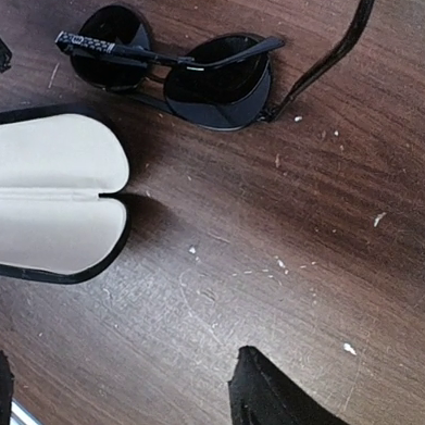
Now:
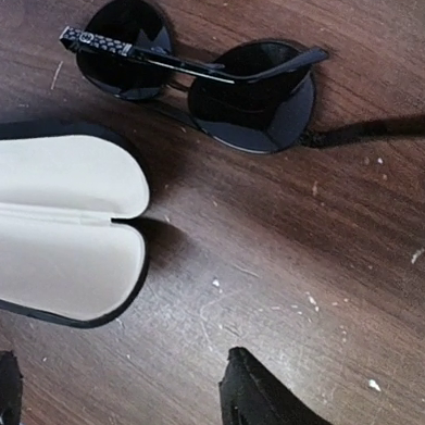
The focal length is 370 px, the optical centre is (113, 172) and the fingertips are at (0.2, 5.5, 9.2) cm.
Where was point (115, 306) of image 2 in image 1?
[98, 261]
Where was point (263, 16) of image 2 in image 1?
[228, 15]
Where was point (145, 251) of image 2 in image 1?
[126, 217]
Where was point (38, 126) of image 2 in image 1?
[35, 111]
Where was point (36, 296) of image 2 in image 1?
[30, 260]
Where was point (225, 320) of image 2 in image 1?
[202, 285]
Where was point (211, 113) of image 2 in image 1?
[183, 98]
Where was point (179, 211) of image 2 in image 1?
[158, 186]
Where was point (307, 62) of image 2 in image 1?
[264, 49]
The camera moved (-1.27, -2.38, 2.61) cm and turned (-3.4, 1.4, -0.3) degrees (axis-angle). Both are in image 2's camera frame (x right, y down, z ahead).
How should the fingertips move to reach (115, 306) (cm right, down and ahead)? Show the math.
In image 1: (98, 261)
Lens distortion: small
With the camera's turn undone = (98, 261) rotated by (3.4, -1.4, 0.3) degrees = (89, 238)
Shift in y = 238 - 306 = -68 px
Pixels from centre = 238 - 172 = 66 px
Depth = (focal length * move down - pixels from centre * move ahead) / shift = (370 * (-2.38) - 66 * 2.61) / (-68) = (-880.6 - 172.26) / (-68) = -1052.86 / (-68) = 15.5 cm
Right of the camera: about 0.0 cm
Down from the camera: about 5.9 cm
Offset = (right, down, depth) - fingertips = (0.0, 5.9, 15.5) - (0.2, 5.5, 9.2) = (-0.2, 0.4, 6.3) cm
Between the fingers? no
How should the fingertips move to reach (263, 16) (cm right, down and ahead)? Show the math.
In image 1: (228, 15)
Lens distortion: too large to triangulate
Estimated depth: about 16.4 cm
Right of the camera: about 7.5 cm
Down from the camera: about -7.8 cm
Offset = (right, down, depth) - fingertips = (7.5, -7.8, 16.4) - (0.2, 5.5, 9.2) = (7.3, -13.3, 7.2) cm
Between the fingers? no
